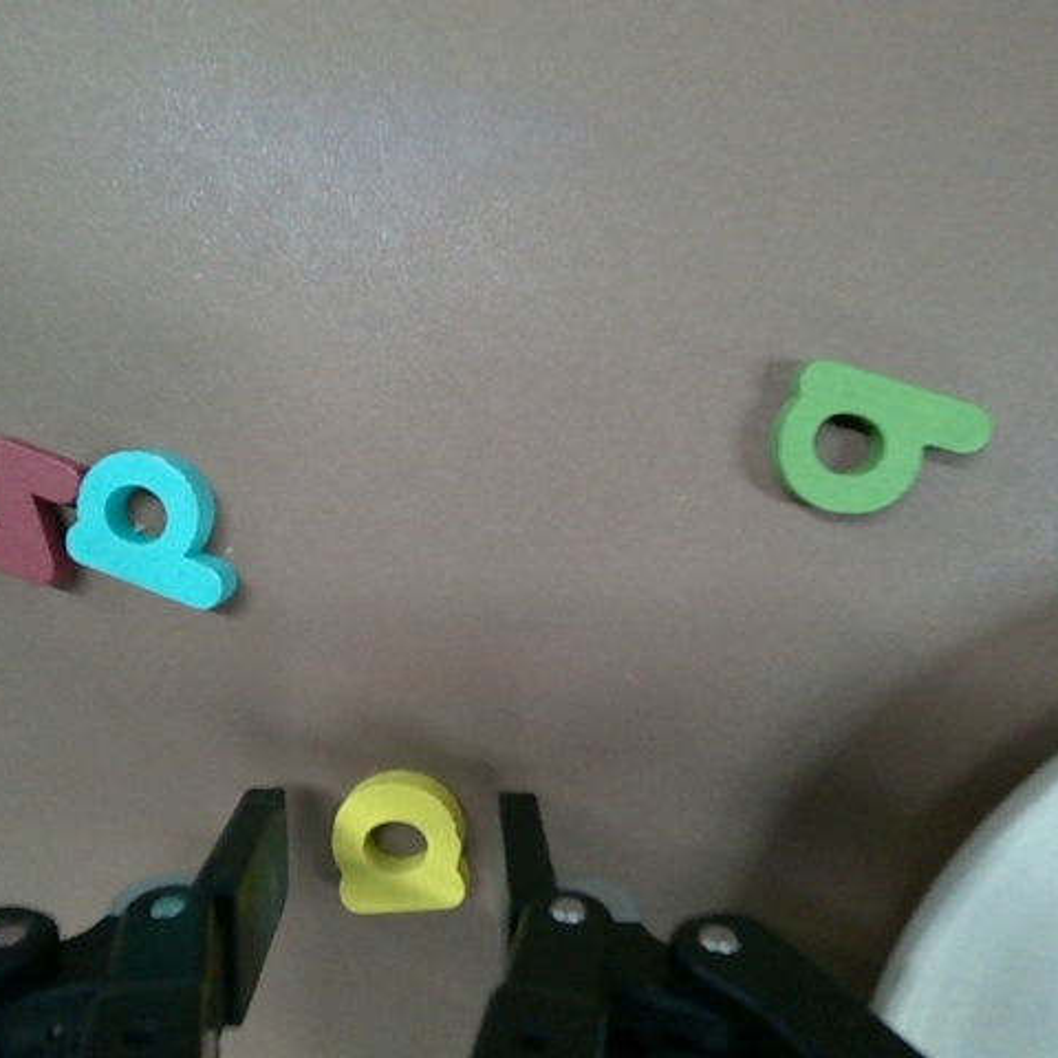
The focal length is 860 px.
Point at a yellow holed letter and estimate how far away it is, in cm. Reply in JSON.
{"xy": [384, 882], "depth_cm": 16.0}
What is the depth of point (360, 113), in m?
0.15
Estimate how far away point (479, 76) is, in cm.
15.2
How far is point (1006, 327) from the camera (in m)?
0.15
